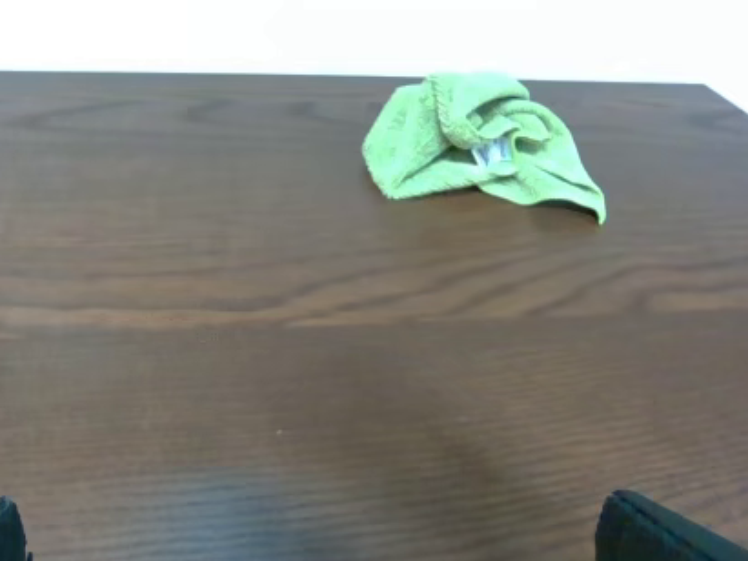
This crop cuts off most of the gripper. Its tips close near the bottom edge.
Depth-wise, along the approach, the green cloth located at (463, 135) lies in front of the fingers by 34.0 cm.
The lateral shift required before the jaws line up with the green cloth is 10.7 cm to the right.
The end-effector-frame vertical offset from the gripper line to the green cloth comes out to 2.3 cm up.
